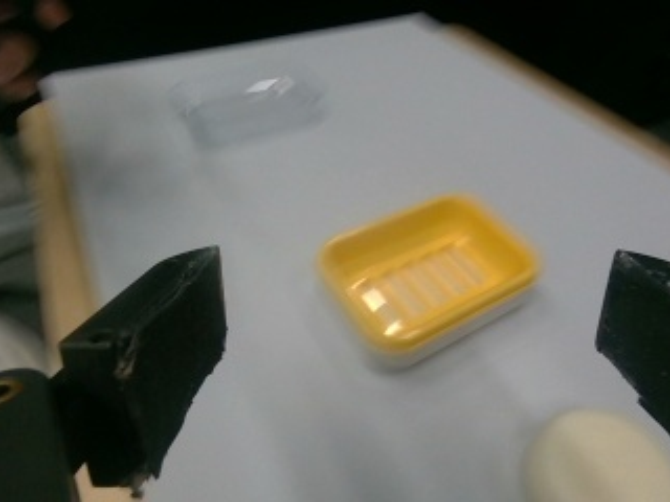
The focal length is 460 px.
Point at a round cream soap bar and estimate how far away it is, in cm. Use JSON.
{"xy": [599, 459], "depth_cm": 20.4}
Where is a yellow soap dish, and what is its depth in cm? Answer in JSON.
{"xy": [428, 277], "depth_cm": 31.6}
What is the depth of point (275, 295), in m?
0.310
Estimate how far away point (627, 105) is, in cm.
115.0
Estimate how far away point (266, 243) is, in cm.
34.5
